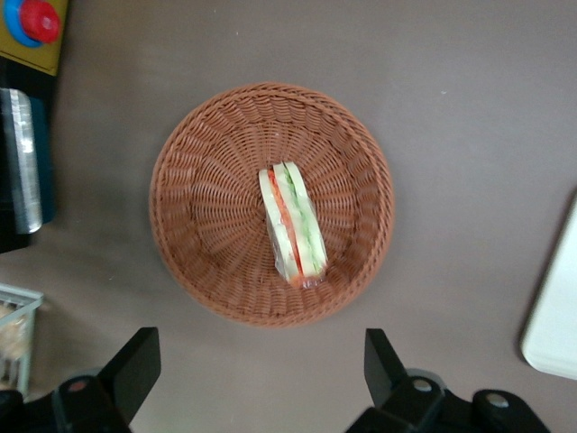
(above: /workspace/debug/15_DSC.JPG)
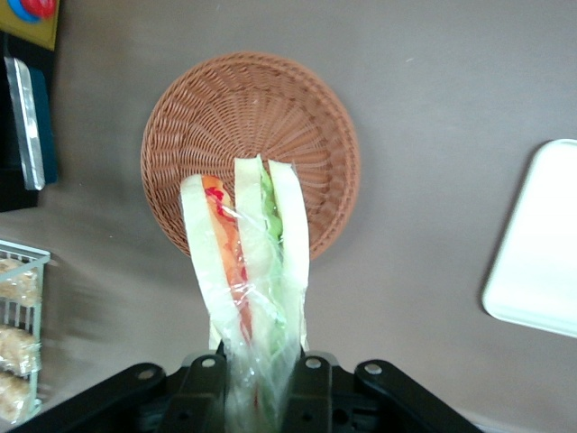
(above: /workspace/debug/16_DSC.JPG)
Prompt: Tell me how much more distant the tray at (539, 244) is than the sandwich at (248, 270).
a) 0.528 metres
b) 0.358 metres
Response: b) 0.358 metres

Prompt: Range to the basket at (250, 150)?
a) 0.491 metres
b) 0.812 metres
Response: a) 0.491 metres

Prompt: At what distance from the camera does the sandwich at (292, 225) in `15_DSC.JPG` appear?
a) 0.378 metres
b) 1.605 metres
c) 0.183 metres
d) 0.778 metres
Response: a) 0.378 metres

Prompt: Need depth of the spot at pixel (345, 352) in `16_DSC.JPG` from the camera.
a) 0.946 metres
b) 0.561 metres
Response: b) 0.561 metres

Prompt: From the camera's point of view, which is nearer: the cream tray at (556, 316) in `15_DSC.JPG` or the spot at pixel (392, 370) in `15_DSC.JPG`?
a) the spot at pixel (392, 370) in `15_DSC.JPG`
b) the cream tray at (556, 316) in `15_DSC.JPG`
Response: a) the spot at pixel (392, 370) in `15_DSC.JPG`

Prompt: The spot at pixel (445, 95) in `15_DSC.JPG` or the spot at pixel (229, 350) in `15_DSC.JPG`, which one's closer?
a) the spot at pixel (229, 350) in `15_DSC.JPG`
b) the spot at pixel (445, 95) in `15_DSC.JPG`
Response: b) the spot at pixel (445, 95) in `15_DSC.JPG`

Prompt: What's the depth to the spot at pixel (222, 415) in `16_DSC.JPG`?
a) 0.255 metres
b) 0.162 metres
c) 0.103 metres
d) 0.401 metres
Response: c) 0.103 metres

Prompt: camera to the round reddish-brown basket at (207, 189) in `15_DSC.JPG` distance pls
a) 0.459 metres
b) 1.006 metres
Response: a) 0.459 metres

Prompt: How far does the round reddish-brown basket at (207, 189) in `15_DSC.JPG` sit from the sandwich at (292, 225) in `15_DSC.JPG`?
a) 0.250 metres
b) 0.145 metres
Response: b) 0.145 metres

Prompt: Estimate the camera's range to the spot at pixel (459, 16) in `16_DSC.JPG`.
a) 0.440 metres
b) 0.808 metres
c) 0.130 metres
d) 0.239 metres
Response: a) 0.440 metres

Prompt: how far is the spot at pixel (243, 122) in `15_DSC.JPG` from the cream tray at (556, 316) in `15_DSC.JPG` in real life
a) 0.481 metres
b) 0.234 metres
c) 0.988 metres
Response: a) 0.481 metres

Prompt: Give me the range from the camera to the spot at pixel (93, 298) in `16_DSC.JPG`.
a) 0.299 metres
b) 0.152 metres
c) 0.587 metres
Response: c) 0.587 metres

